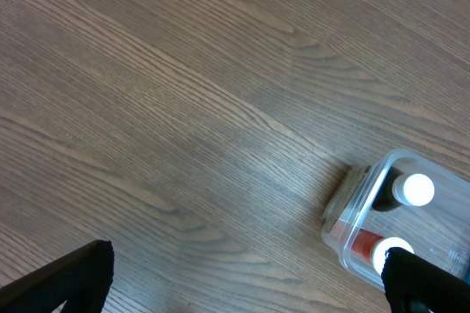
How far apart are the fingertips and the container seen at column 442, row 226? Use a full sentence. The distance separating the container from the fingertips is 388 mm.
